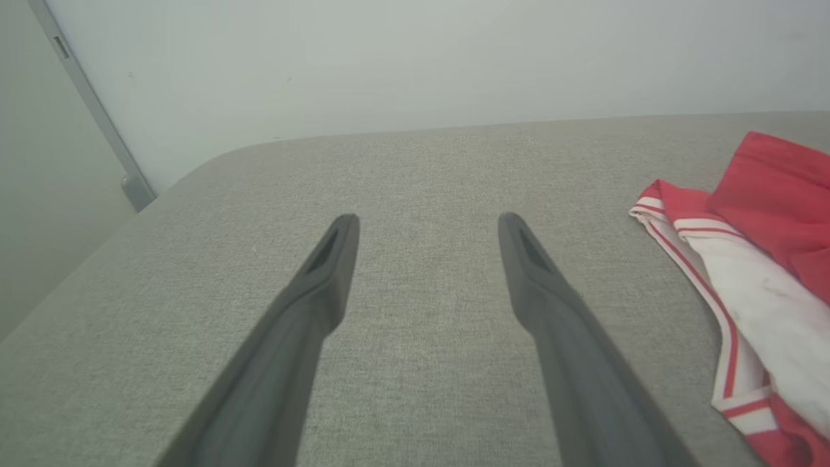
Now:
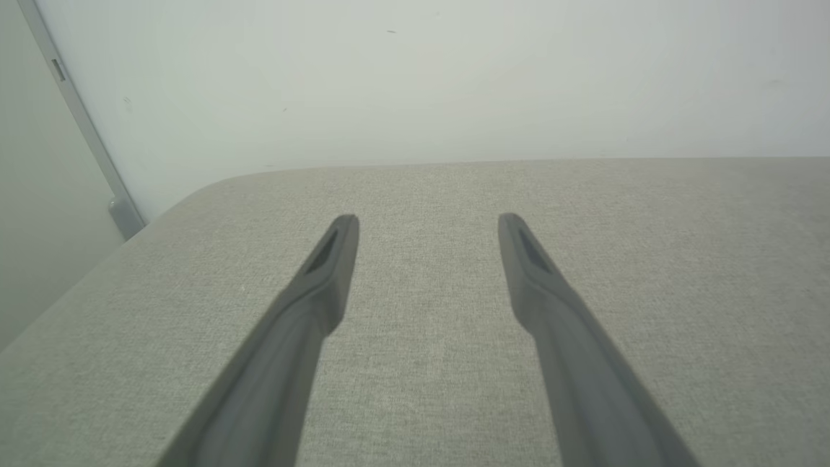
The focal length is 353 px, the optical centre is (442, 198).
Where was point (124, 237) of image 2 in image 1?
[135, 209]
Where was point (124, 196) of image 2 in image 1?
[134, 170]
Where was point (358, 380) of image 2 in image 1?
[370, 331]
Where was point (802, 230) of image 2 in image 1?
hidden
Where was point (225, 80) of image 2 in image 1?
[227, 50]
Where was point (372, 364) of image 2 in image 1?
[384, 315]
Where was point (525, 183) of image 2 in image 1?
[535, 142]
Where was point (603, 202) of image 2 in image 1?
[615, 157]
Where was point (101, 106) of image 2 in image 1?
[106, 83]
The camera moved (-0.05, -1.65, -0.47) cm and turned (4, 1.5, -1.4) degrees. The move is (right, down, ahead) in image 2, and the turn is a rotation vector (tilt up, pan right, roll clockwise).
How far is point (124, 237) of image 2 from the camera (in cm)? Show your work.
Match in image 1: (135, 209)
Lens distortion: too large to triangulate
Estimated depth: about 75.9 cm
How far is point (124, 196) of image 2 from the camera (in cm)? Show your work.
Match in image 1: (134, 170)
Lens distortion: too large to triangulate
Estimated depth: about 75.4 cm
